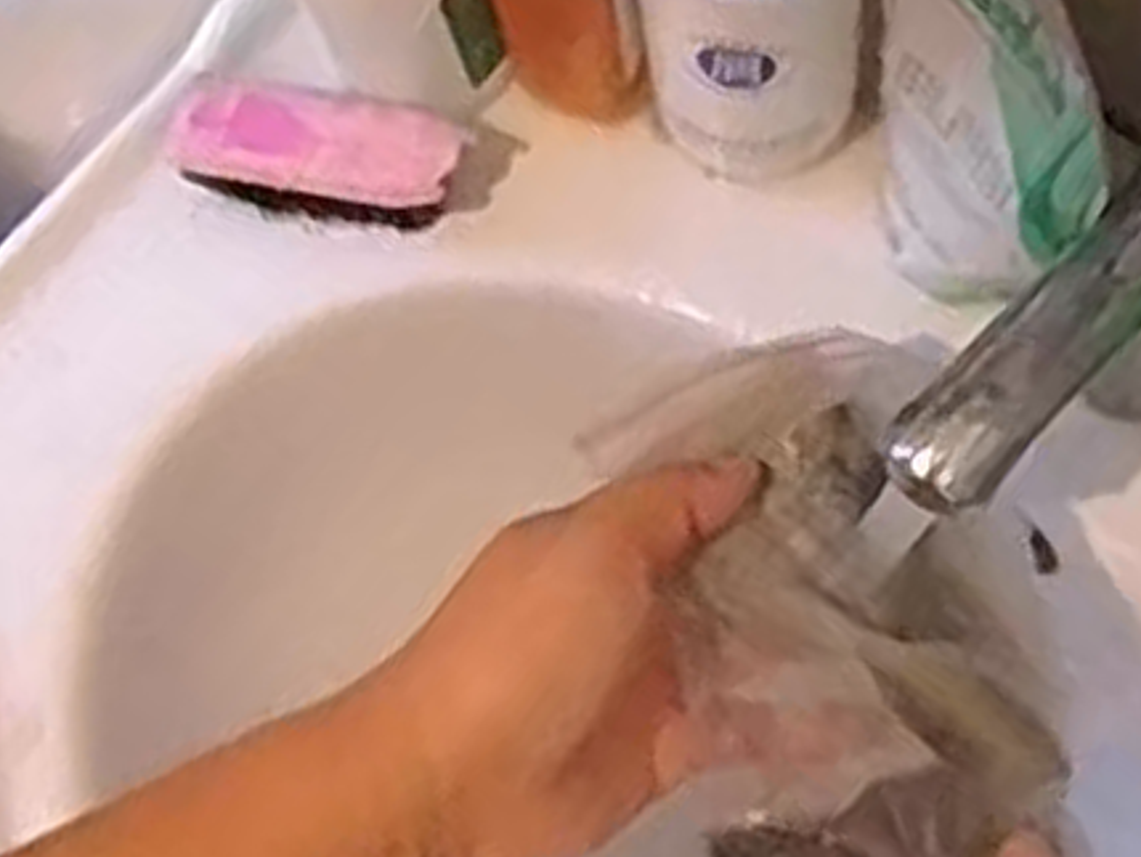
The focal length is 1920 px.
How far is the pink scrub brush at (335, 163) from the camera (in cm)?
59.2
